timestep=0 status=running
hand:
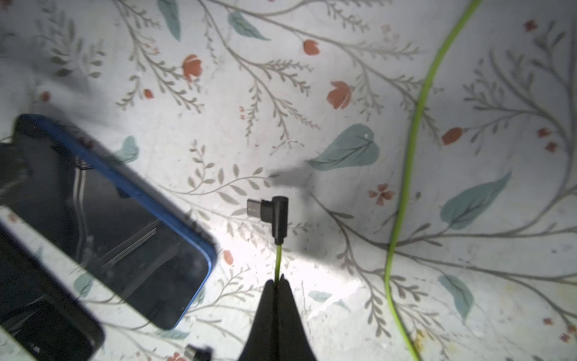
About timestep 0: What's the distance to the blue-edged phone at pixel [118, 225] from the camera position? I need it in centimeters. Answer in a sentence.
From where the picture was taken, the blue-edged phone at pixel [118, 225] is about 12.3 centimetres away.
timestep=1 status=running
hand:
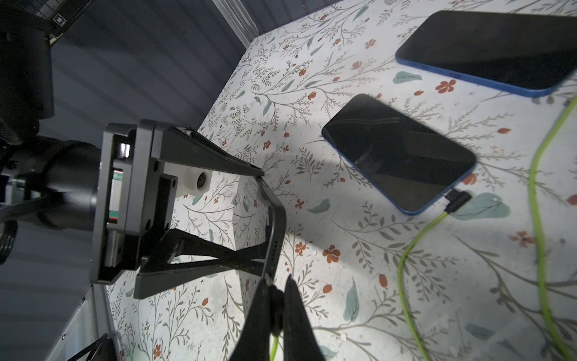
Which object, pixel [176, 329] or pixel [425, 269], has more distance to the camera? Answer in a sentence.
For pixel [176, 329] versus pixel [425, 269], the deeper object is pixel [176, 329].
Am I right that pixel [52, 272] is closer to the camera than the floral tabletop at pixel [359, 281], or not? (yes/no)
No.
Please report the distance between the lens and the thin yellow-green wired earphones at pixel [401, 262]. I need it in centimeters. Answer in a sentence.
The distance between the lens and the thin yellow-green wired earphones at pixel [401, 262] is 16.3 centimetres.
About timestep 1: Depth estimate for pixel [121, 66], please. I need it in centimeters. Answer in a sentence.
From the lens, pixel [121, 66] is about 46.0 centimetres away.
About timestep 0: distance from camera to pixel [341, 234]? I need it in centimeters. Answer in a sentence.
The range from the camera to pixel [341, 234] is 10.6 centimetres.
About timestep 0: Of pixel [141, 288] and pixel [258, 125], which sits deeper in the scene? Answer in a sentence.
Of the two, pixel [141, 288] and pixel [258, 125], the farther is pixel [141, 288].
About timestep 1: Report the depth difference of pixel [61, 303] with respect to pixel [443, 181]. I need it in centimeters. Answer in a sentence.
Pixel [61, 303] is farther from the camera than pixel [443, 181] by 27.2 centimetres.
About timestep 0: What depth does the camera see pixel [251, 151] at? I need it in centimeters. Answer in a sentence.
Pixel [251, 151] appears at a camera distance of 10.8 centimetres.
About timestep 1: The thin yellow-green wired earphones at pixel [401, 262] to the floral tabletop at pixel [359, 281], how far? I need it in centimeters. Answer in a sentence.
A string stretched from the thin yellow-green wired earphones at pixel [401, 262] to the floral tabletop at pixel [359, 281] would measure 3.8 centimetres.
